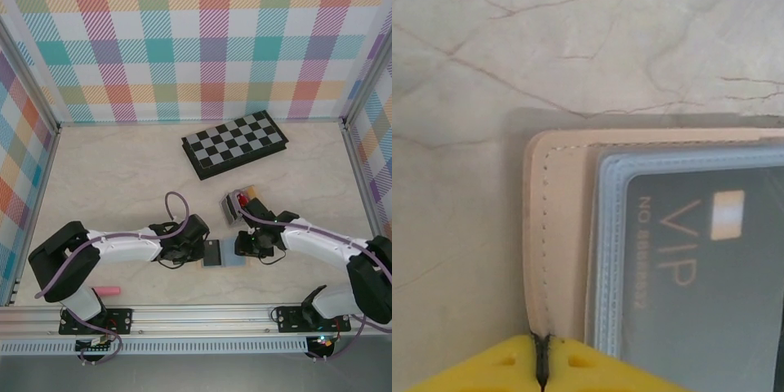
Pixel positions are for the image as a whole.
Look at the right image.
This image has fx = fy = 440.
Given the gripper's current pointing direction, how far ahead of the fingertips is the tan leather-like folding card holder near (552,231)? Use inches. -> 0.4 inches
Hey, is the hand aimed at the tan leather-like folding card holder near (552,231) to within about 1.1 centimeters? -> Nope
